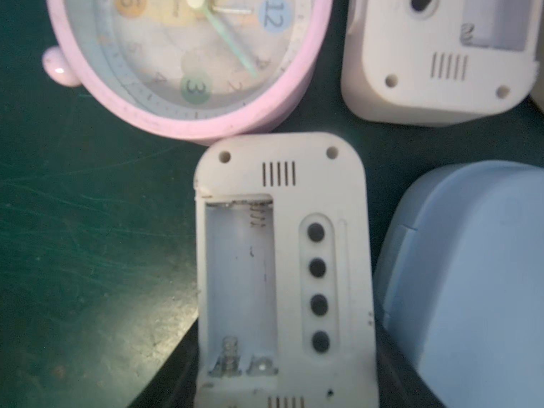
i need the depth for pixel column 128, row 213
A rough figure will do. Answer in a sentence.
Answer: From where the picture was taken, pixel column 128, row 213 is about 11 cm away.
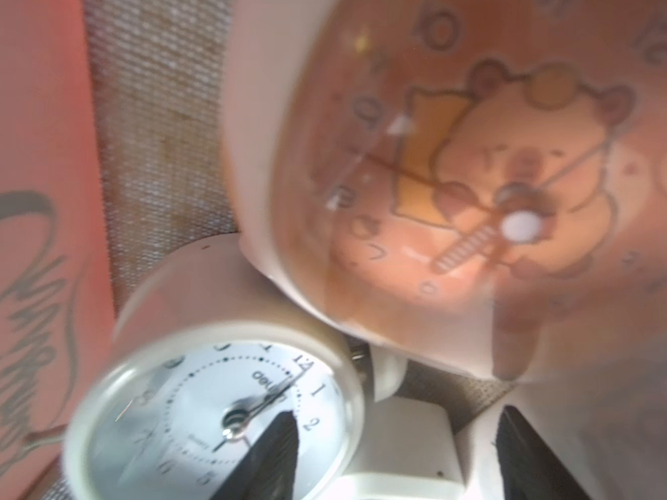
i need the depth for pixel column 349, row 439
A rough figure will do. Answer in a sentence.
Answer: From where the picture was taken, pixel column 349, row 439 is about 11 cm away.
